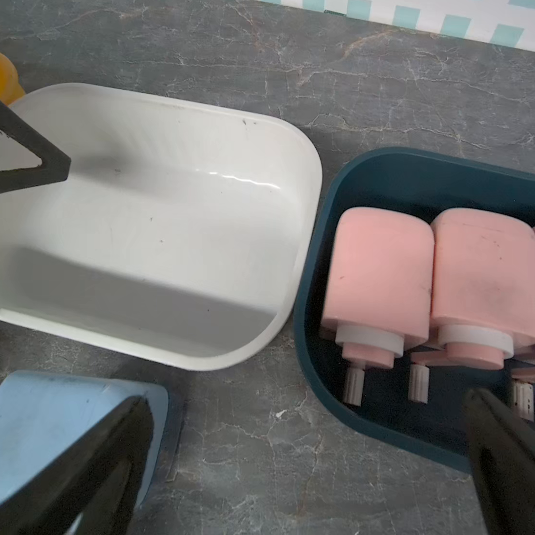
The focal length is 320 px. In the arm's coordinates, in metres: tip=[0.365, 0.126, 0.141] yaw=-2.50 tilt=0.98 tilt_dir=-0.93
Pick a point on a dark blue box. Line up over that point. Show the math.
Dark blue box: at (389, 176)
Where the gripper would land: (306, 428)
Offset right in the picture: about 0.060 m
Offset up in the picture: about 0.149 m
Picture right, in the arm's axes = (cos(yaw), sin(yaw)) = (cos(-2.50), sin(-2.50)) = (-0.801, -0.598)
Picture up, in the arm's axes = (-sin(yaw), cos(yaw)) = (0.598, -0.801)
Move = offset right * picture right + offset up * picture up = 0.060 * (-0.801, -0.598) + 0.149 * (0.598, -0.801) = (0.041, -0.155) m
Goal = tip + move = (0.365, 0.126) + (0.041, -0.155) = (0.406, -0.029) m
Length of the move = sqrt(0.041^2 + (-0.155)^2) = 0.160 m
Lined up already (within 0.02 m)? 0.160 >= 0.02, so no
